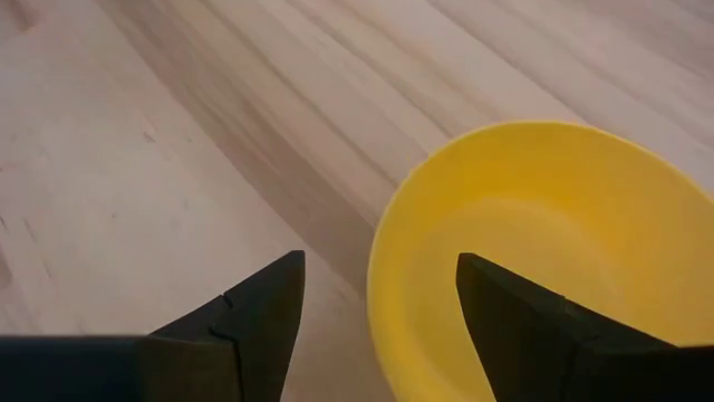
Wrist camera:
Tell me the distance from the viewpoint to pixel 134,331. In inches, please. roughly 6.3 inches
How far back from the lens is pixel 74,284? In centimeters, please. roughly 16.7 centimeters
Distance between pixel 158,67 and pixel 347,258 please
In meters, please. roughly 0.152 meters
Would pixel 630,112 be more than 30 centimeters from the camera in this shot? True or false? false
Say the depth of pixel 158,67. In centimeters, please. roughly 20.3 centimeters
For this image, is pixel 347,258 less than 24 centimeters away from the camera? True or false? true
